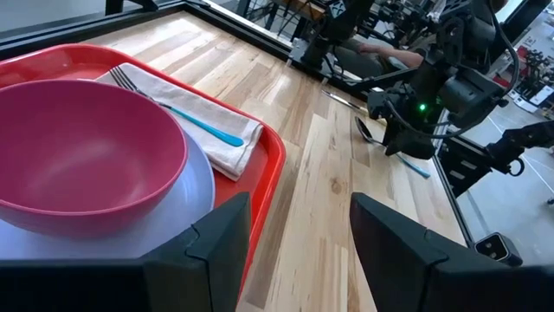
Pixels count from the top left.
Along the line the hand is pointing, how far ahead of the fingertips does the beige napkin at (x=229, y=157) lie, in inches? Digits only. 9.9
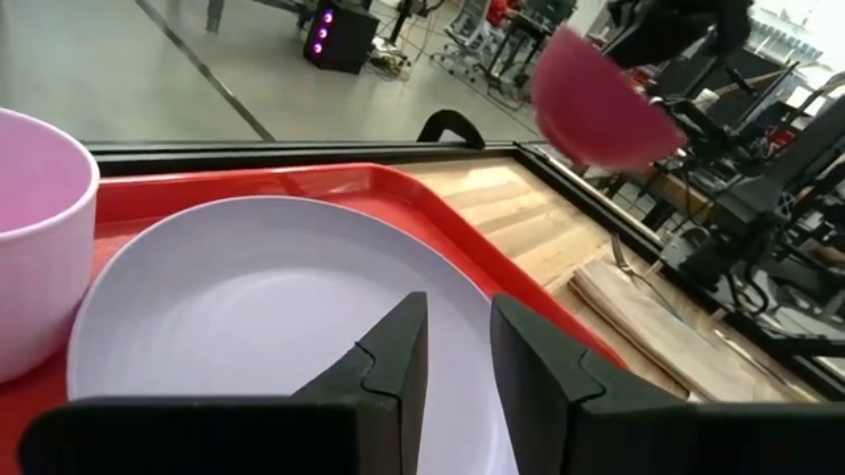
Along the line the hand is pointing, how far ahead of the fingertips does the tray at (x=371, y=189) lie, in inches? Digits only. 14.2
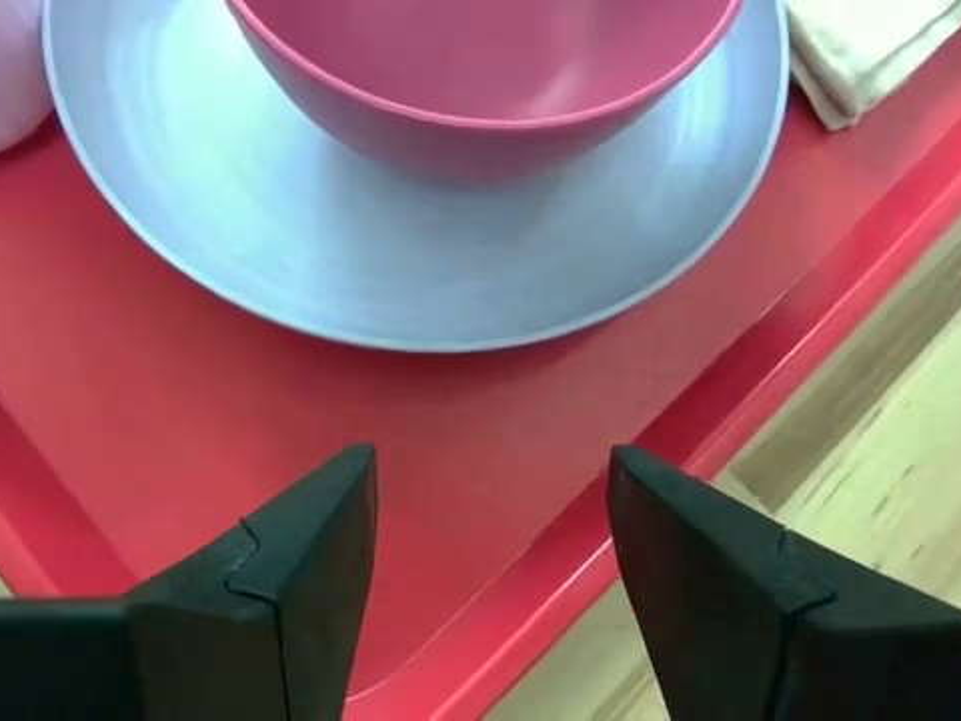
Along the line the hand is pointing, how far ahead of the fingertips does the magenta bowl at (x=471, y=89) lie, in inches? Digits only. 6.1
